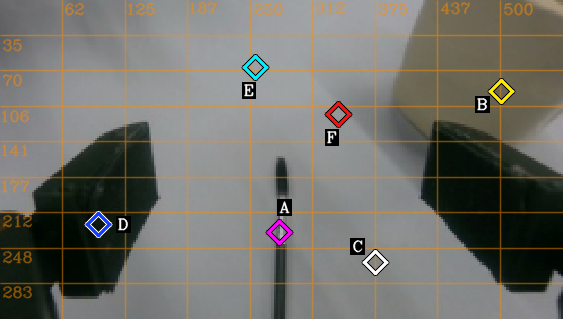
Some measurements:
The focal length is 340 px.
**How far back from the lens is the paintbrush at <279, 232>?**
19.5 cm.

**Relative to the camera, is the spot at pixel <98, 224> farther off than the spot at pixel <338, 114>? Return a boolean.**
False

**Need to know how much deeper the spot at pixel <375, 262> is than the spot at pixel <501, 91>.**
2.5 cm.

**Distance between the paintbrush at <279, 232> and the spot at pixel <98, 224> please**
13.8 cm.

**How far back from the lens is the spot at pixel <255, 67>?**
26.5 cm.

